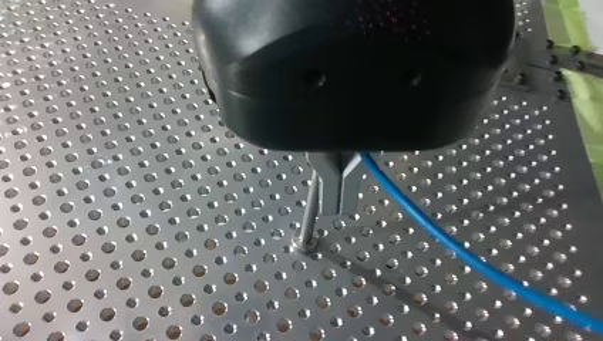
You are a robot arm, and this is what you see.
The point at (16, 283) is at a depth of 25.8 cm.
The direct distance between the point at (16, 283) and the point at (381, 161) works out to 26.4 cm.
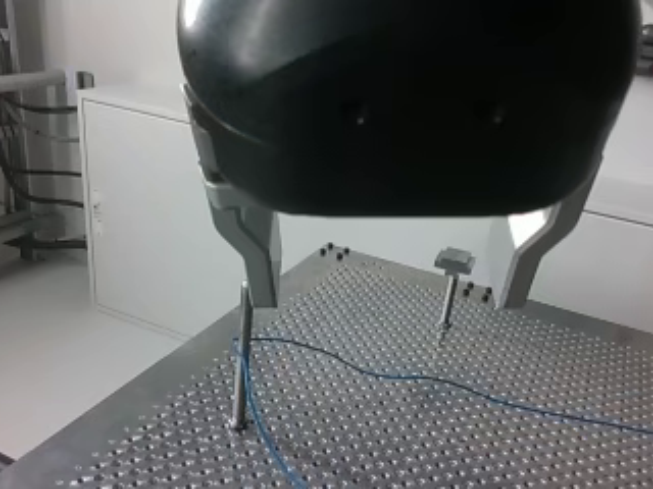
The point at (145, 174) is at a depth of 177.8 cm.
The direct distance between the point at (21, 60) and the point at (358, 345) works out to 191.3 cm.
